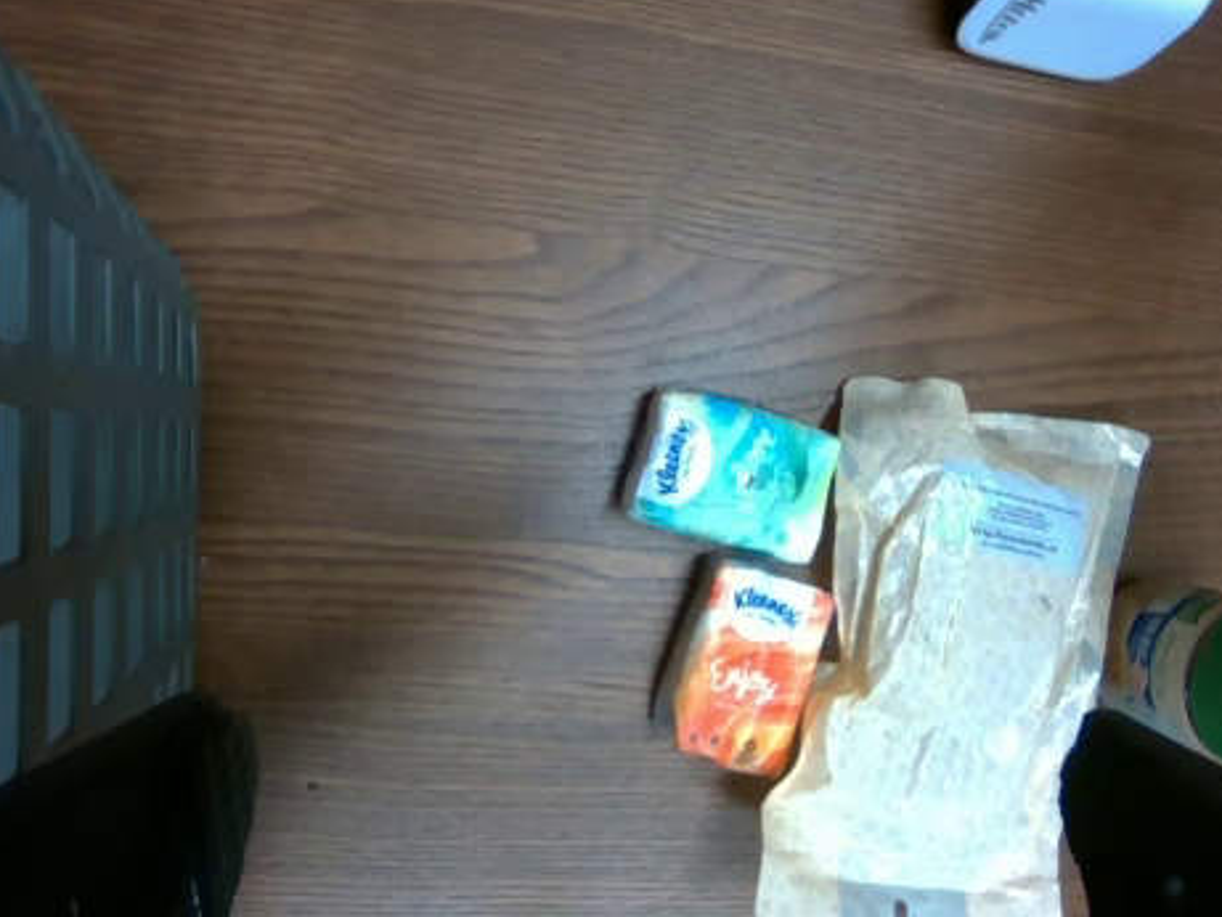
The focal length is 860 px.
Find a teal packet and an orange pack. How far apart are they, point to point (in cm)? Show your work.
Teal packet: pixel (727, 483), depth ≈ 32.7 cm
Orange pack: pixel (738, 677), depth ≈ 33.1 cm
Gap across the image ≈ 7.5 cm
Depth gap = 33.1 - 32.7 = 0.4 cm
Total distance = √(gap across the image² + depth gap²) = √(7.5² + 0.4²) = 7.5 cm
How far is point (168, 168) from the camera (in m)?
0.31
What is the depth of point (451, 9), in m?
0.34
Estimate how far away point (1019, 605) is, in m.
0.34
